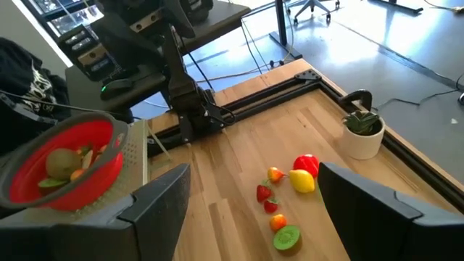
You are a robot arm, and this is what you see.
What about the fruit at pixel (x=301, y=180), within 7 in of the jaw tips? Return a boolean.

False

Lateral offset, tool tip to the strawberry at pixel (x=271, y=205)?

Right 2.3 in.

Does the TCP fall short of the strawberry at pixel (x=271, y=205) after 20 in along its heading? Return a boolean.

False

How far should the end effector advance along its axis to be level with the small potted plant?

13.5 in.

Quick one: in the hand's frame, is the strawberry at pixel (x=271, y=205) up or down from the tool line, and how far?

Down 9.7 in.

